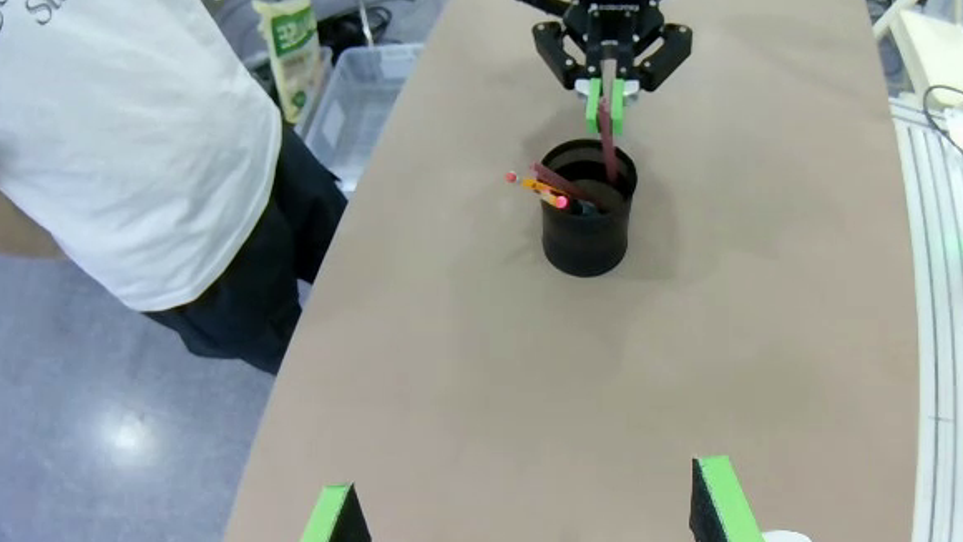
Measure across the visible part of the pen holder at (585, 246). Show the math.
Real size ≈ 12.3 cm
Edges: (586, 277), (591, 140)
Size in the image = √((591 - 586)² + (277 - 140)²) = 137 px
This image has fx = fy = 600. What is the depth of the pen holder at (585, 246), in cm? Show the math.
Distance = focal length × real size / size in the image = 600 × 12.3 / 137 = 53.9 cm
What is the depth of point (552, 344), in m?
0.532
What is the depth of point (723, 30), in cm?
68.7
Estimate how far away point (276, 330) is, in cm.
89.2
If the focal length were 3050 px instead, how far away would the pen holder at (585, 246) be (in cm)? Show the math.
Distance = focal length × real size / size in the image = 3050 × 12.3 / 137 = 273.8 cm
